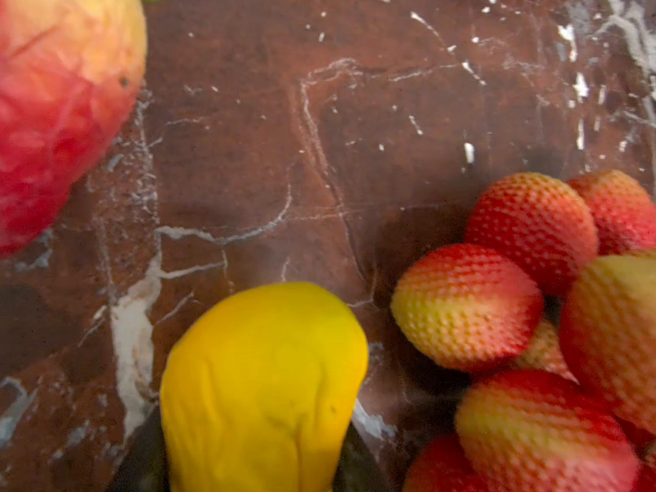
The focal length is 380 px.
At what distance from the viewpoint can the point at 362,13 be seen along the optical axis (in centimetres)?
13.5

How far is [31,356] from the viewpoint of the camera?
0.277ft

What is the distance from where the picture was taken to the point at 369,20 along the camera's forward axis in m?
0.137

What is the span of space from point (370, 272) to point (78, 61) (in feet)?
0.357

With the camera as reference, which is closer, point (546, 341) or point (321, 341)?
point (321, 341)

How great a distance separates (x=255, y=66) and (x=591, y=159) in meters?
0.176

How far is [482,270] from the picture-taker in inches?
4.76

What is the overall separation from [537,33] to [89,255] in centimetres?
20.5

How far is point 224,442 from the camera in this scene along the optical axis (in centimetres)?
6.8

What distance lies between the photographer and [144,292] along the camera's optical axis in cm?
9.9

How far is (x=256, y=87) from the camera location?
4.49 inches

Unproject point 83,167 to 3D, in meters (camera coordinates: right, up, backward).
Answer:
(-0.049, 0.015, -0.067)

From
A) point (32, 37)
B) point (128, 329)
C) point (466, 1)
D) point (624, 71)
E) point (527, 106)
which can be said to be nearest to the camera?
point (32, 37)

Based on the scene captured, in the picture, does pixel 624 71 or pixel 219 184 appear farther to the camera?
pixel 624 71

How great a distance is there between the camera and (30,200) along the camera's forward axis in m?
0.062

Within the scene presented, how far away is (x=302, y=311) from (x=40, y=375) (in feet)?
0.226

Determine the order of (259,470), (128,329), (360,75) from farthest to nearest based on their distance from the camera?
(360,75)
(128,329)
(259,470)

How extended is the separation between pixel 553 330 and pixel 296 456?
102 millimetres

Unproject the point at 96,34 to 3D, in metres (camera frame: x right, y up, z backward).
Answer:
(-0.038, 0.032, -0.054)

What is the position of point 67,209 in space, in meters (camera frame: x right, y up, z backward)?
(-0.067, 0.009, -0.087)

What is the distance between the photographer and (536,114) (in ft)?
0.614

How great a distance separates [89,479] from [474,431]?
0.103m

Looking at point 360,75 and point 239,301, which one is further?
point 360,75
